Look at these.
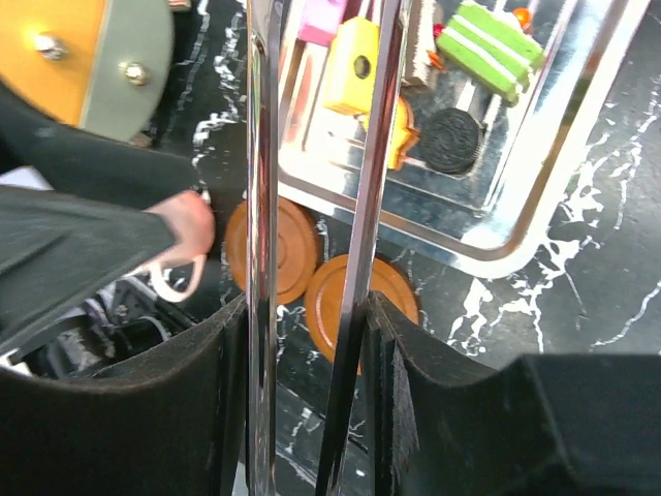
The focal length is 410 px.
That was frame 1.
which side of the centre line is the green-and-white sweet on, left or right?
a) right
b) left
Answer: a
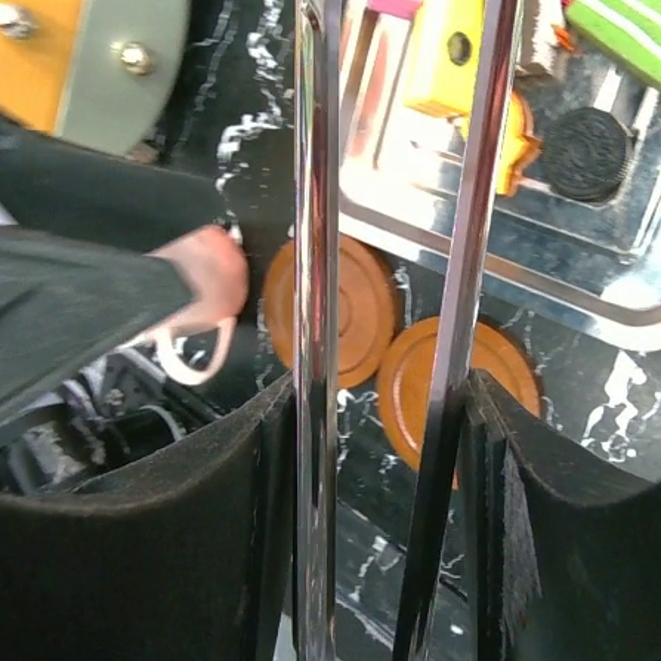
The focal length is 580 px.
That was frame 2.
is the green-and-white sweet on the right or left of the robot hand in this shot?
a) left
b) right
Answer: b
